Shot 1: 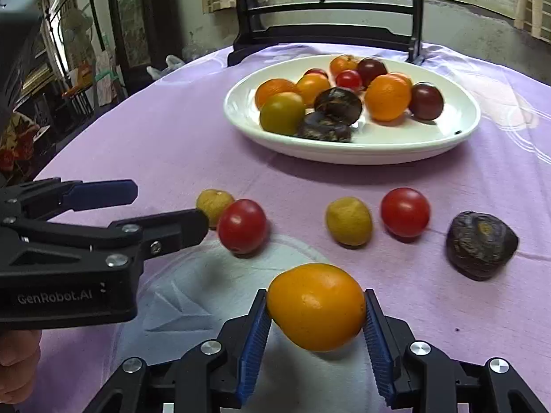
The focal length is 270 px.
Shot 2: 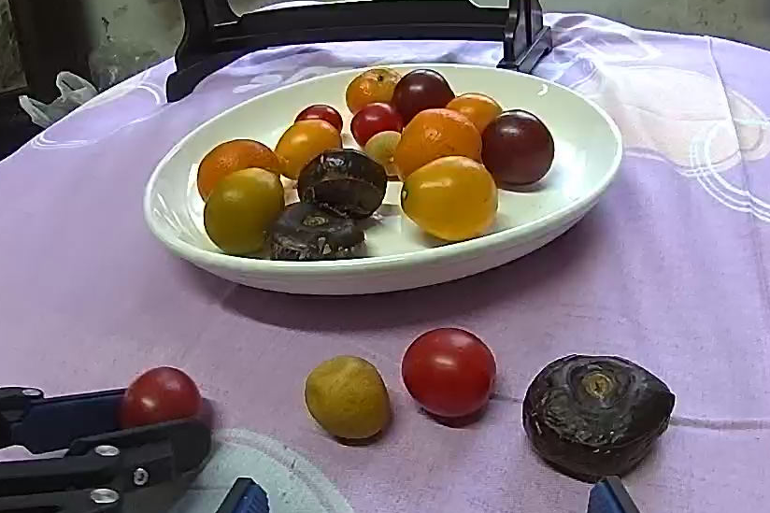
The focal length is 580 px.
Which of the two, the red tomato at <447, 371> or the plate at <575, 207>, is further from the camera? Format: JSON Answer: {"estimate": "plate"}
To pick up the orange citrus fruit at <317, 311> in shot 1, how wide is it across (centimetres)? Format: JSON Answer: {"estimate_cm": 3.5}
